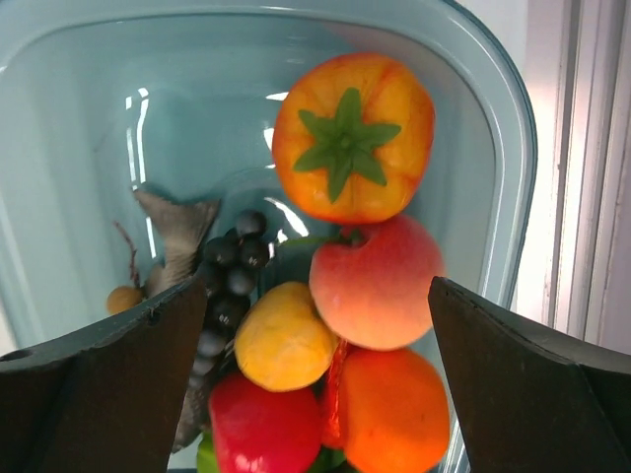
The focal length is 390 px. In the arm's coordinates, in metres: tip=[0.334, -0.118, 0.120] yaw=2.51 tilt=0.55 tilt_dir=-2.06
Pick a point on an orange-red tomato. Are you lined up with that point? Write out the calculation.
Orange-red tomato: at (360, 110)
Spot straight below the gripper: (331, 213)
Gap right in the picture ≈ 0.016 m
Gap up in the picture ≈ 0.063 m
Picture right, in the arm's axes = (cos(yaw), sin(yaw)) = (cos(2.51), sin(2.51)) = (-0.807, 0.590)
Picture up, in the arm's axes = (-sin(yaw), cos(yaw)) = (-0.590, -0.807)
Move = gap right · picture right + gap up · picture up = 0.016 · (-0.807, 0.590) + 0.063 · (-0.590, -0.807) = (-0.050, -0.041) m
New position = tip + move = (0.334, -0.118) + (-0.050, -0.041) = (0.284, -0.159) m
Distance to move = √((-0.050)² + (-0.041)²) = 0.065 m
Lined up (within 0.02 m)? 0.065 ≥ 0.02, so no
